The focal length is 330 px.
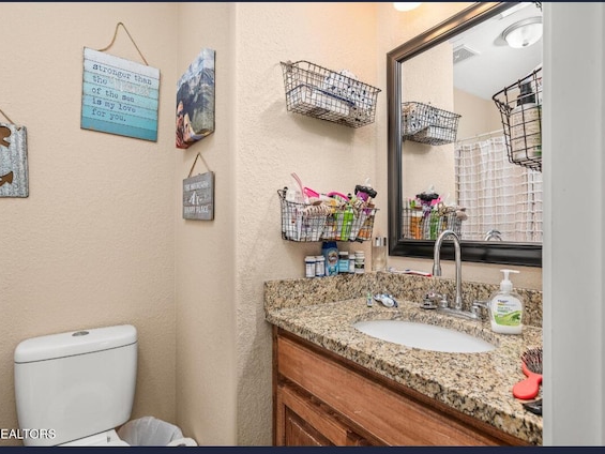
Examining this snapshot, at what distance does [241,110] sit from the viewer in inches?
44.0

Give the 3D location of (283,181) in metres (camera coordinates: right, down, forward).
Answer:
(-0.07, -0.17, 1.20)

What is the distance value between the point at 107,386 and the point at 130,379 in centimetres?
8

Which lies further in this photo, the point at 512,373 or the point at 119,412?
the point at 119,412

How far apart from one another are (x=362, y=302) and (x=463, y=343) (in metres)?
0.39

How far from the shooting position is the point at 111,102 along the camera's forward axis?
148cm

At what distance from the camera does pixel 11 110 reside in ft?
4.21

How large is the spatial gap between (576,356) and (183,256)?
1.50m

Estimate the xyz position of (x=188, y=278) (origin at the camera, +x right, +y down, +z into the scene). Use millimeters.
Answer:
(-521, 238, 1510)

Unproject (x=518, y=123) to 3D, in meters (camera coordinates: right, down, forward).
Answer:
(0.58, -0.28, 0.88)

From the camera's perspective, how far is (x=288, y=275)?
3.97ft

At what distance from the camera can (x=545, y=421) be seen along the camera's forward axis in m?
0.37

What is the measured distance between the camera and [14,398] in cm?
130

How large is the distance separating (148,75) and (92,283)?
993mm

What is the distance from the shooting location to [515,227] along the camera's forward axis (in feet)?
3.45

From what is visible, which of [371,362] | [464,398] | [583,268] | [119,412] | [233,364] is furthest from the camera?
[119,412]

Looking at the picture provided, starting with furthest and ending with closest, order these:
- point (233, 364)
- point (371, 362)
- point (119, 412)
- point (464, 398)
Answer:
point (119, 412), point (233, 364), point (371, 362), point (464, 398)

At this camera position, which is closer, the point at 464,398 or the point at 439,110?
the point at 464,398

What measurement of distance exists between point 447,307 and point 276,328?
59cm

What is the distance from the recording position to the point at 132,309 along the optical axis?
5.04 feet

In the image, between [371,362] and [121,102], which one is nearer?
[371,362]

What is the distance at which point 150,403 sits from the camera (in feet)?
5.17

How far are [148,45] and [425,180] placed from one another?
1439mm
